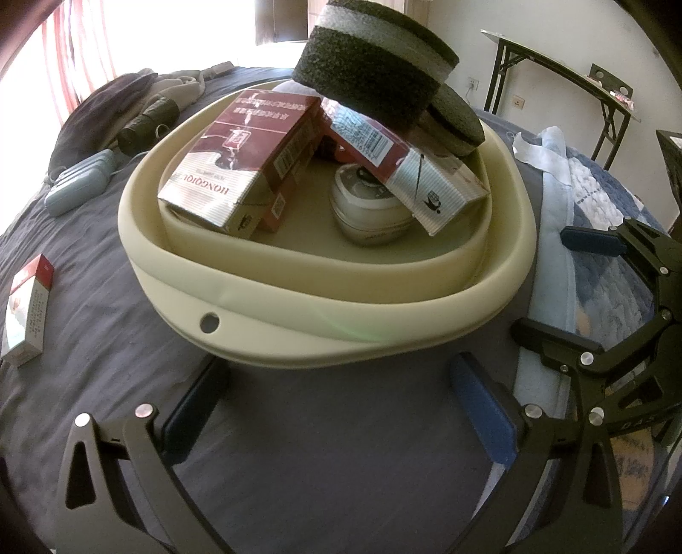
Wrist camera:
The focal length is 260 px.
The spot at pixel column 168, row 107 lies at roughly 20.4 cm from the camera.
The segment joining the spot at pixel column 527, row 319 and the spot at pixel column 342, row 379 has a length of 10.6 cm.
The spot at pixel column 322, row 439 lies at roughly 9.4 cm from the camera.
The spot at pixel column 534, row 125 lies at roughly 108.3 cm from the camera.
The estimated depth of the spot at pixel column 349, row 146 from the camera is 11.1 cm.
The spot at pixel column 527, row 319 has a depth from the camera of 11.8 cm.
